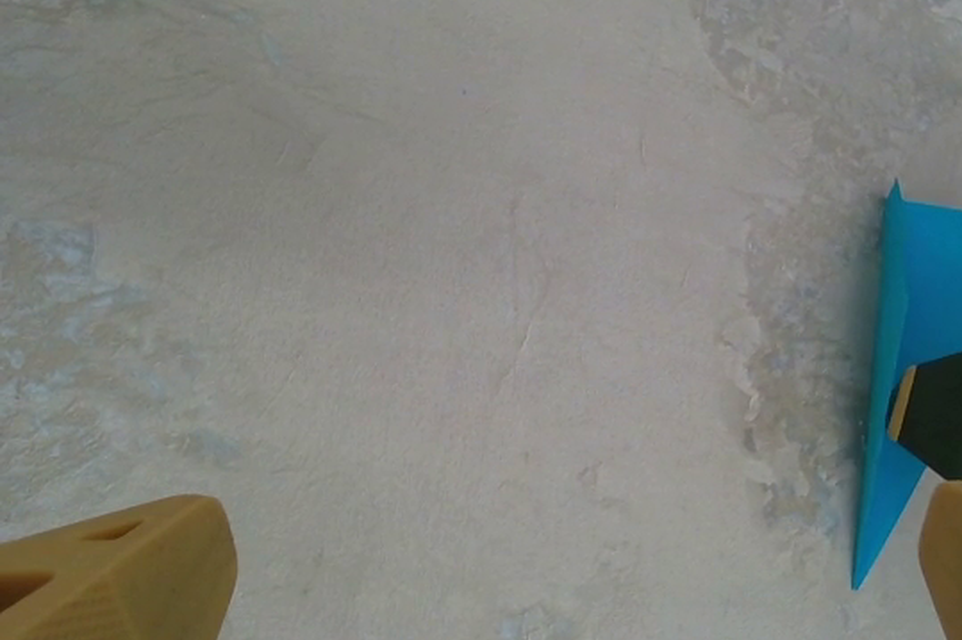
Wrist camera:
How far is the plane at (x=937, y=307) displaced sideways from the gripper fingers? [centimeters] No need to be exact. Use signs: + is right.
+19
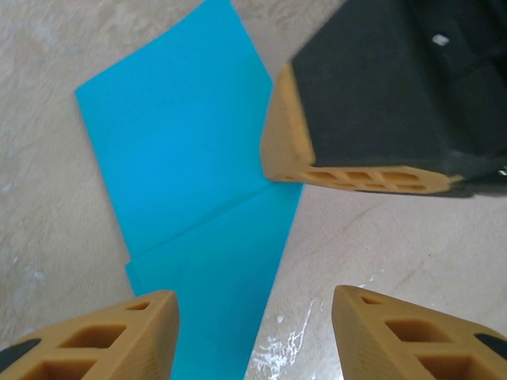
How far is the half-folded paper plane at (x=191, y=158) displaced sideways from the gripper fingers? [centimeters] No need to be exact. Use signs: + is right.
-3
